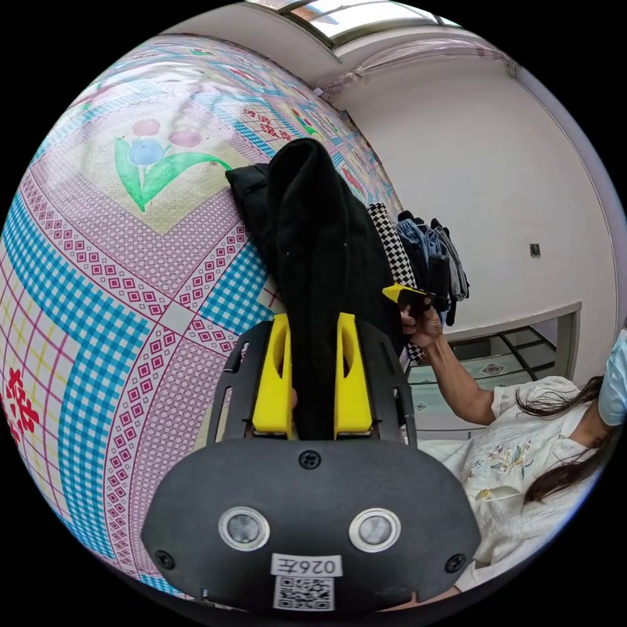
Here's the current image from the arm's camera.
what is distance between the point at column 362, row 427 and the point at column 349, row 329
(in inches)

2.2 inches

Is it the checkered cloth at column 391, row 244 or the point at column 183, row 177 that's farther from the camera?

the checkered cloth at column 391, row 244

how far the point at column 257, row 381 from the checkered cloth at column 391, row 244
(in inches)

21.5 inches

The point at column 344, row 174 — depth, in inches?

18.6 inches

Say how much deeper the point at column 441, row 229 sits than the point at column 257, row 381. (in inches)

22.4 inches

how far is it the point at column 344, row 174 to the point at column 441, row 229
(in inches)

19.8 inches

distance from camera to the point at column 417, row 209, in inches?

44.4 inches

